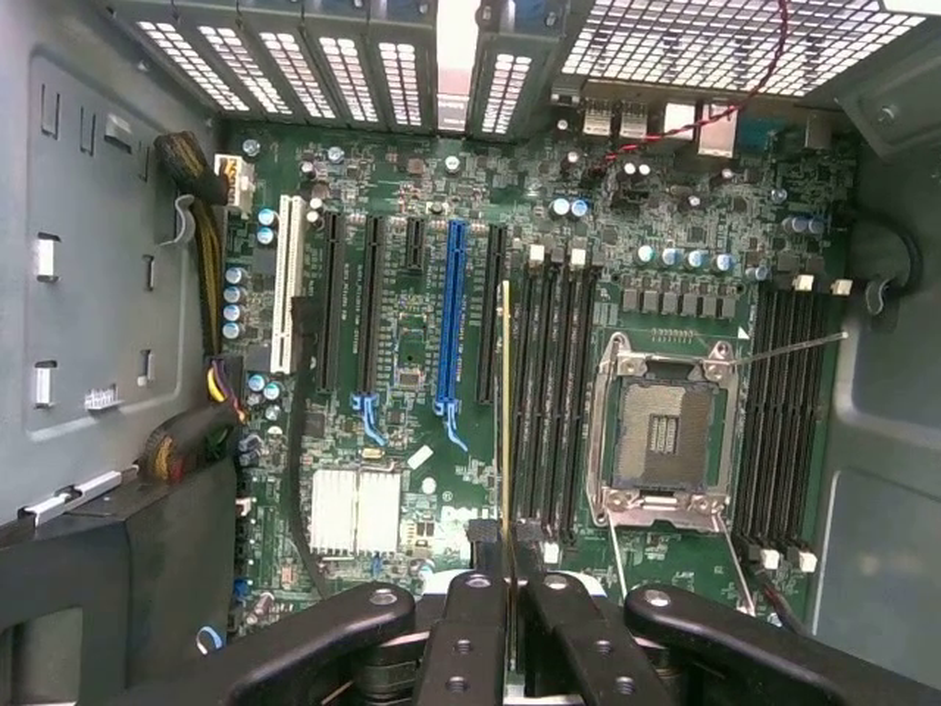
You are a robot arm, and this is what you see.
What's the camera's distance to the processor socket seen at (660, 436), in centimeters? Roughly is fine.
30 centimeters
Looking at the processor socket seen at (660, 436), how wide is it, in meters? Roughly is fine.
0.08 meters
